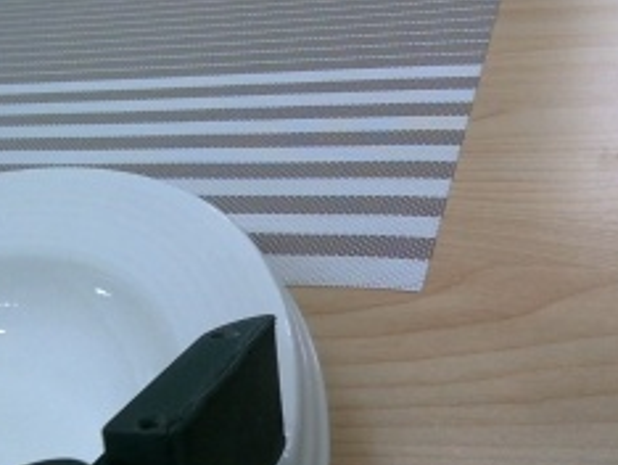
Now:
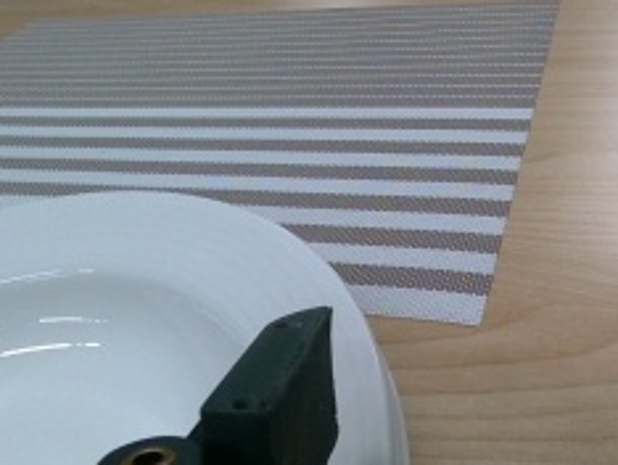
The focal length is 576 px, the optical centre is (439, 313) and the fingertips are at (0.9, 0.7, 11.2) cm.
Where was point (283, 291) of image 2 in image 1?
[204, 268]
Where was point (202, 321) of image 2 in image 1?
[121, 300]
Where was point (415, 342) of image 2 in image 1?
[355, 310]
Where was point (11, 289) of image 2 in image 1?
out of view
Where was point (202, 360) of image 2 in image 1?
[123, 343]
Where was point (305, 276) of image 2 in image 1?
[227, 252]
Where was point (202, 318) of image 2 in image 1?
[120, 297]
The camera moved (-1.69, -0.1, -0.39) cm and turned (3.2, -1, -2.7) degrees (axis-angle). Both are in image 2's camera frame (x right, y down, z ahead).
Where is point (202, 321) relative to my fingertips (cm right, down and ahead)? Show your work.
Same point in image 1: (121, 300)
Lens distortion: small
Without the rotation = (121, 300) rotated by (-3.2, 1, 2.7) degrees = (134, 318)
Shift in x = 134 - 202 = -68 px
Pixels from centre = 134 - 439 = -305 px
Depth = (focal length × move right - pixels from centre × move ahead) / shift = (576 × (-1.69) - (-305) × (-0.39)) / (-68) = (-973.44 - 118.95) / (-68) = -1092.39 / (-68) = 16.1 cm
Right of the camera = (x - centre x) × depth / focal length = (202 - 439) × 16.1 / 576 = -6.6 cm
Down from the camera = (y - centre y) × depth / focal length = (321 - 313) × 16.1 / 576 = 0.2 cm
From the fingertips = (right, down, depth) - fingertips = (-6.6, 0.2, 16.1) - (0.9, 0.7, 11.2) = (-7.5, -0.5, 4.9) cm
Is that point where the fingertips would close? no
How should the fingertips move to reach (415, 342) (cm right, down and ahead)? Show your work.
Same point in image 1: (355, 310)
Lens distortion: small
Without the rotation = (355, 310) rotated by (-3.2, 1, 2.7) degrees = (365, 338)
Shift in x = 365 - 415 = -50 px
Pixels from centre = 365 - 439 = -74 px
Depth = (focal length × move right - pixels from centre × move ahead) / shift = (576 × (-1.69) - (-74) × (-0.39)) / (-50) = (-973.44 - 28.86) / (-50) = -1002.3 / (-50) = 20.0 cm
Right of the camera = (x - centre x) × depth / focal length = (415 - 439) × 20.0 / 576 = -0.8 cm
Down from the camera = (y - centre y) × depth / focal length = (342 - 313) × 20.0 / 576 = 1.0 cm
From the fingertips = (right, down, depth) - fingertips = (-0.8, 1.0, 20.0) - (0.9, 0.7, 11.2) = (-1.7, 0.3, 8.8) cm
Is that point where the fingertips would close? no
